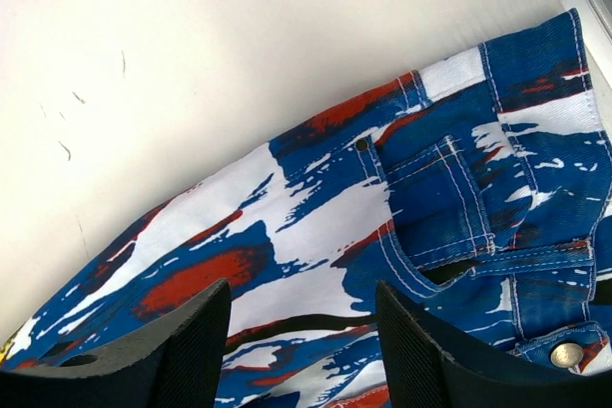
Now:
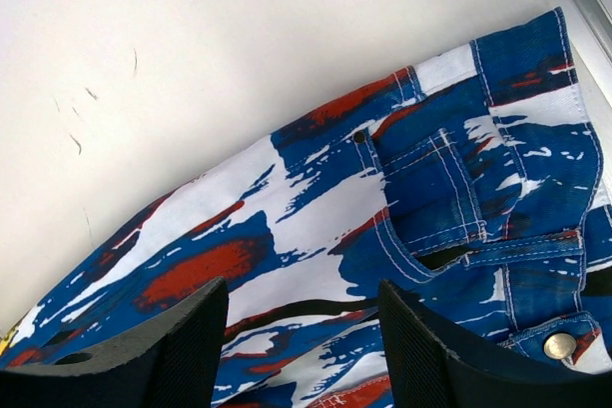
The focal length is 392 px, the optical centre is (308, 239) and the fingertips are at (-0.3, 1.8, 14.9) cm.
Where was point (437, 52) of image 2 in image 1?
[444, 55]
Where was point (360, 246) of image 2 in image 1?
[364, 260]
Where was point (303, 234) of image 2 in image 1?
[304, 244]
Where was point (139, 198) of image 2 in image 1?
[133, 208]
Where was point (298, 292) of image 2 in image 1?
[300, 305]
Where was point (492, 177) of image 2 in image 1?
[501, 188]
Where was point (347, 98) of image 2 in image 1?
[349, 104]
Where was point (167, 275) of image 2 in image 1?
[165, 284]
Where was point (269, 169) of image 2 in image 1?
[267, 178]
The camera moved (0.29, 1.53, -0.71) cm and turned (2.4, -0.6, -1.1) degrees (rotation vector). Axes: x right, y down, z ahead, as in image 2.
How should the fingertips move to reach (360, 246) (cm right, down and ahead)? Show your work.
In image 1: (364, 260)
Lens distortion: small
Corrected for the turn = (364, 260) rotated by (-2.4, 0.6, 1.1) degrees = (368, 278)
Parallax in y = 278 - 246 = 32 px
Pixels from centre = 278 - 239 = 39 px
Depth = (focal length * move down - pixels from centre * move ahead) / parallax = (392 * 1.53 - 39 * (-0.71)) / 32 = (599.76 - (-27.69)) / 32 = 627.45 / 32 = 19.6 cm
Right of the camera = (x - centre x) * depth / focal length = (360 - 308) * 19.6 / 392 = 2.6 cm
Down from the camera = (y - centre y) * depth / focal length = (246 - 239) * 19.6 / 392 = 0.4 cm
From the fingertips = (right, down, depth) - fingertips = (2.6, 0.4, 19.6) - (-0.3, 1.8, 14.9) = (2.9, -1.4, 4.7) cm
Would closing now pinch that exact spot? no
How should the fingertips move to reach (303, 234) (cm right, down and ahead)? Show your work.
In image 1: (304, 244)
Lens distortion: small
Corrected for the turn = (304, 244) rotated by (-2.4, 0.6, 1.1) degrees = (308, 260)
Parallax in y = 260 - 234 = 26 px
Pixels from centre = 260 - 239 = 21 px
Depth = (focal length * move down - pixels from centre * move ahead) / parallax = (392 * 1.53 - 21 * (-0.71)) / 26 = (599.76 - (-14.91)) / 26 = 614.67 / 26 = 23.6 cm
Right of the camera = (x - centre x) * depth / focal length = (303 - 308) * 23.6 / 392 = -0.3 cm
Down from the camera = (y - centre y) * depth / focal length = (234 - 239) * 23.6 / 392 = -0.3 cm
From the fingertips = (right, down, depth) - fingertips = (-0.3, -0.3, 23.6) - (-0.3, 1.8, 14.9) = (0.0, -2.1, 8.7) cm
Would closing now pinch that exact spot? no
